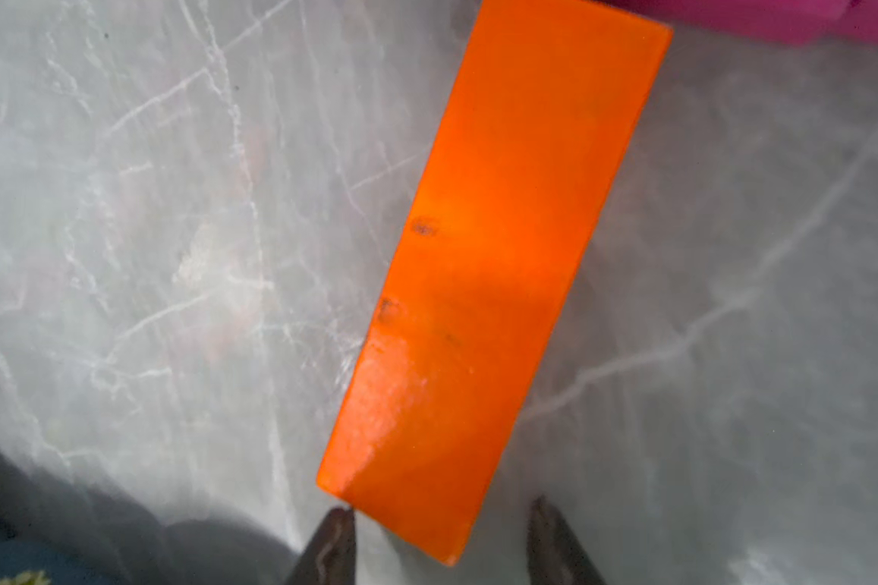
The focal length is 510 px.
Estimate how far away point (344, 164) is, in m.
0.102
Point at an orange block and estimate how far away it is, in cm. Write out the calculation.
Location: (564, 58)
Opposite edges: (375, 518), (584, 0)
Span in the image = sqrt((584 - 375)^2 + (518 - 0)^2) = 559 px
Actual span: about 8.5 cm
Distance = focal length * actual span / span in the image = 510 * 8.5 / 559 = 7.8 cm
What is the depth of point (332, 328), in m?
0.104
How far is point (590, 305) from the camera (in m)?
0.091
